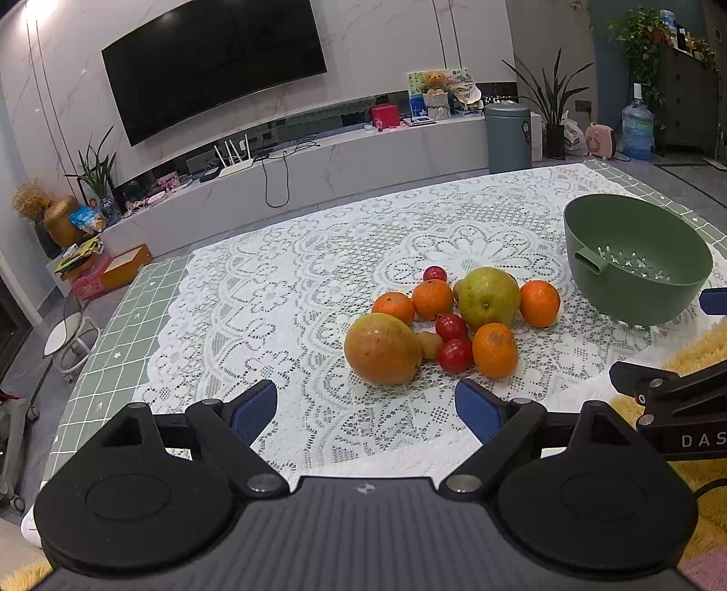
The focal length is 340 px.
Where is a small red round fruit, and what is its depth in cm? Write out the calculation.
Pixel: (450, 327)
Edge pixels: (435, 330), (465, 324)
Size in the image = √((465 - 435)² + (330 - 324)²) = 31 px
Real size ≈ 3.0 cm
Depth = focal length · real size / size in the image = 340 · 3.0 / 31 = 32.9 cm
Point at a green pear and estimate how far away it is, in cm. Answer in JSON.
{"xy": [488, 292], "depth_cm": 28.9}
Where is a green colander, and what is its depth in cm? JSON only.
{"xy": [639, 263], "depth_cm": 34.5}
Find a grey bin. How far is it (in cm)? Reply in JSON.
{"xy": [508, 124], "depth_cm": 142.2}
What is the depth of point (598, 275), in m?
0.265
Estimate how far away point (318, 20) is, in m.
1.352
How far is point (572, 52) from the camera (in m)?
1.522
